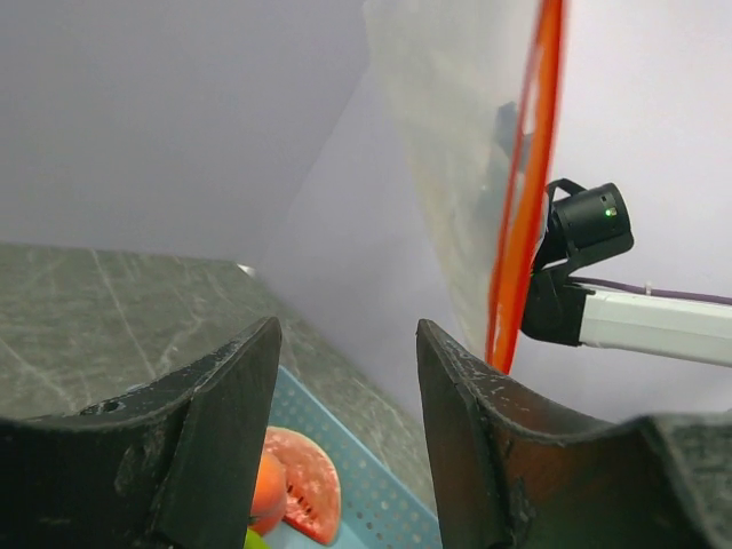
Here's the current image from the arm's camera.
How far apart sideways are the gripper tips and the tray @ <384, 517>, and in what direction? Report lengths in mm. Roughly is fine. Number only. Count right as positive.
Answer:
19
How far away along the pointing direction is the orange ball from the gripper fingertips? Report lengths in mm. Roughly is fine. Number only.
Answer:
24
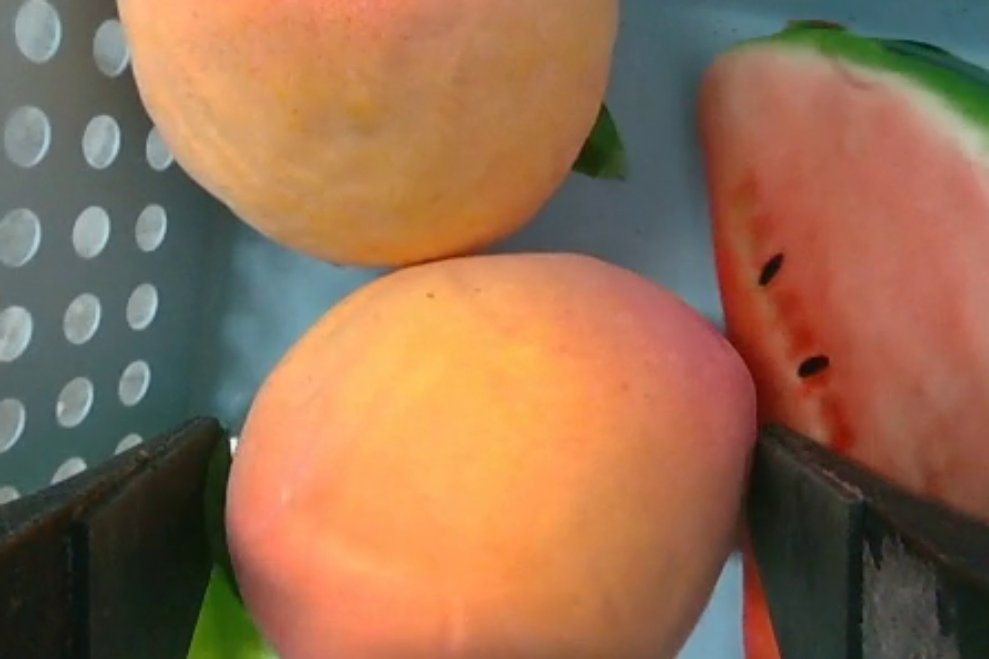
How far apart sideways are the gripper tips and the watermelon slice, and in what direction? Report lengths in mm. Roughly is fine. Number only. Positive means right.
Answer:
60
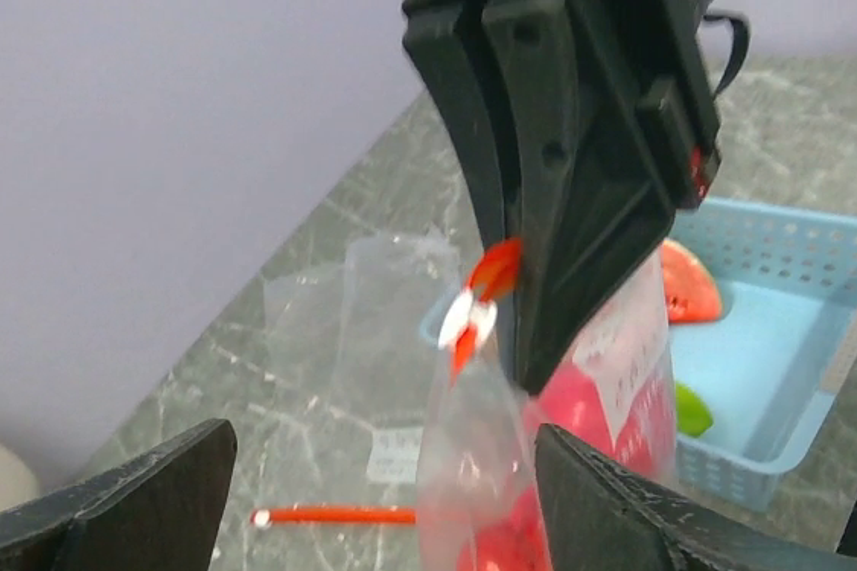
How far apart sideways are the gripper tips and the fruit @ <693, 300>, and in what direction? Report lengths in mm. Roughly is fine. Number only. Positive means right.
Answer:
233
